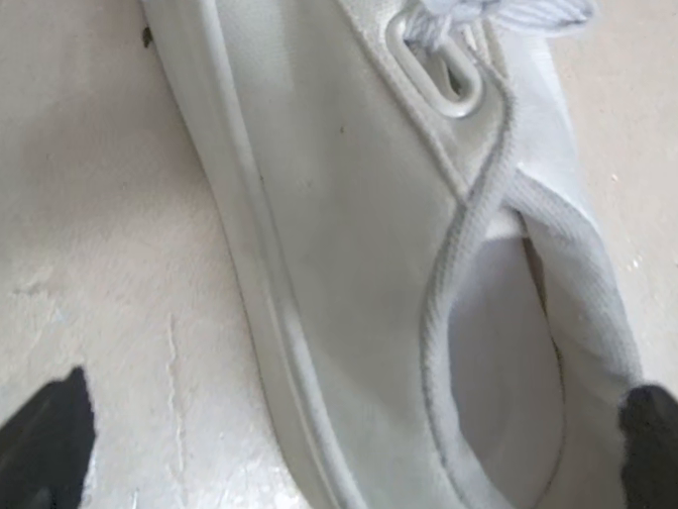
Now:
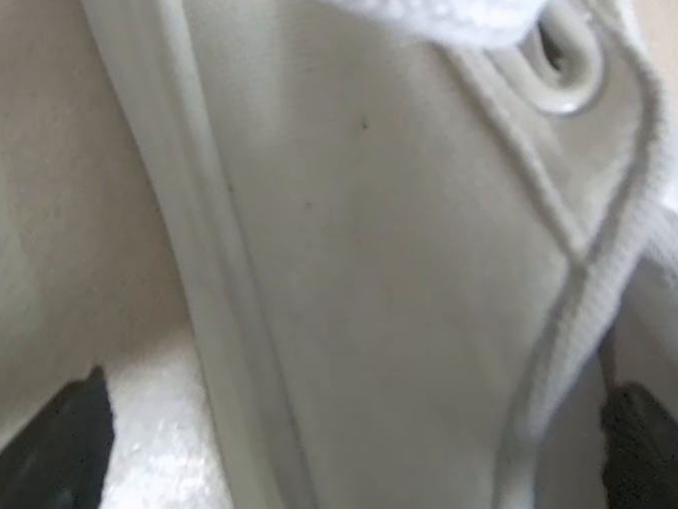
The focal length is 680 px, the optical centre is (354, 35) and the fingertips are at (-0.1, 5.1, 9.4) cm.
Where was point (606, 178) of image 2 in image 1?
[480, 152]
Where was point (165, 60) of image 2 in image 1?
[219, 95]
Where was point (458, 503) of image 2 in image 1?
[399, 363]
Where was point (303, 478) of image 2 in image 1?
[312, 374]
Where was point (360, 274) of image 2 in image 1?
[340, 224]
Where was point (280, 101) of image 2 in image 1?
[290, 116]
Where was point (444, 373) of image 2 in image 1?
[387, 280]
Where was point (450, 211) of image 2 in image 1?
[389, 177]
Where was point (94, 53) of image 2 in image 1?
[169, 95]
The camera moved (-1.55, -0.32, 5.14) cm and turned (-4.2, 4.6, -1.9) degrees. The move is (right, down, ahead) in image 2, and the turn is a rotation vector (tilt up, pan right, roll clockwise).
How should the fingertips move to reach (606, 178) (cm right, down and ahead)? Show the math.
In image 1: (480, 152)
Lens distortion: small
Corrected for the turn = (480, 152) rotated by (4.2, -4.6, 1.9) degrees = (420, 103)
Shift in x = 420 - 606 = -186 px
Pixels from centre = 420 - 354 = 66 px
Depth = (focal length · move right - pixels from centre · move ahead) / shift = (680 · (-1.55) - 66 · 5.14) / (-186) = (-1054 - 339.24) / (-186) = -1393.24 / (-186) = 7.5 cm
Right of the camera = (x - centre x) · depth / focal length = (606 - 354) · 7.5 / 680 = 2.8 cm
Down from the camera = (y - centre y) · depth / focal length = (178 - 35) · 7.5 / 680 = 1.6 cm
Offset = (right, down, depth) - fingertips = (2.8, 1.6, 7.5) - (-0.1, 5.1, 9.4) = (2.9, -3.5, -1.9) cm
Between the fingers? no
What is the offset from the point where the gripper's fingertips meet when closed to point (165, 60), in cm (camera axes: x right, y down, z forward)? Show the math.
In image 1: (219, 95)
Lens distortion: small, but non-square pixels can throw off triangulation
Depth ≈ 9.8 cm
Right of the camera = (x - centre x) · depth / focal length = (165 - 354) · 9.8 / 680 = -2.7 cm
Down from the camera = (y - centre y) · depth / focal length = (60 - 35) · 9.8 / 680 = 0.4 cm
Offset = (right, down, depth) - fingertips = (-2.7, 0.4, 9.8) - (-0.1, 5.1, 9.4) = (-2.6, -4.7, 0.4) cm
Between the fingers? no
